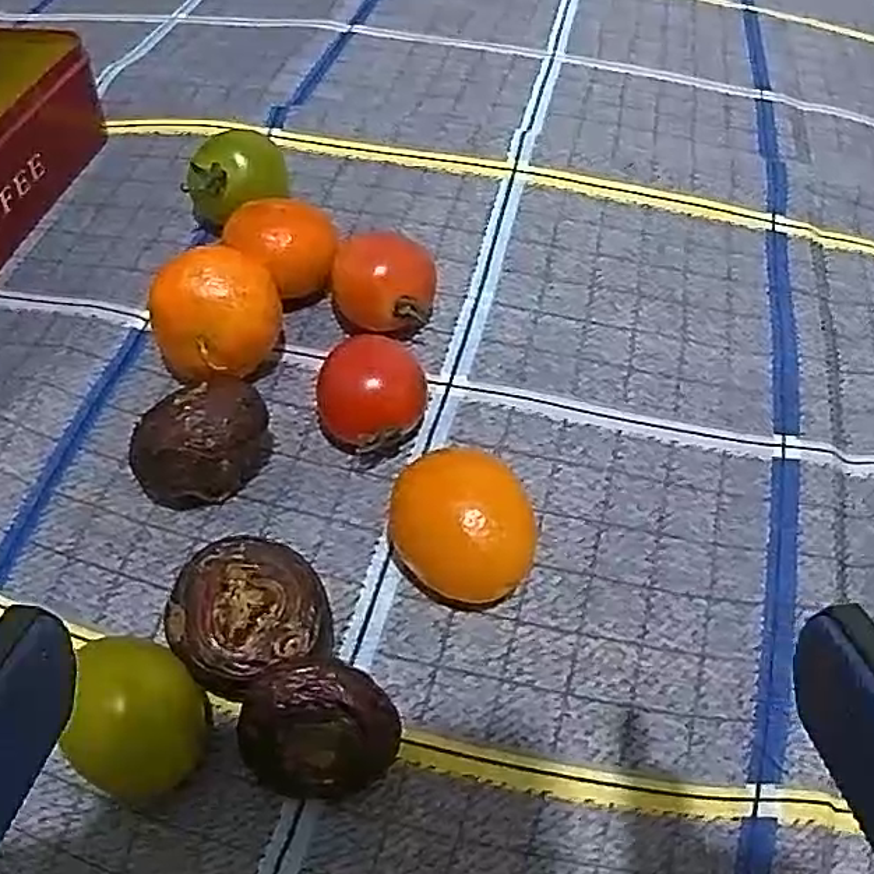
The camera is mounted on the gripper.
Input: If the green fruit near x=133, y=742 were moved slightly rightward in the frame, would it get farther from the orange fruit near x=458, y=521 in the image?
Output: No
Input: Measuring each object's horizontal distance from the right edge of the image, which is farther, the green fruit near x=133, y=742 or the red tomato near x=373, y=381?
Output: The green fruit
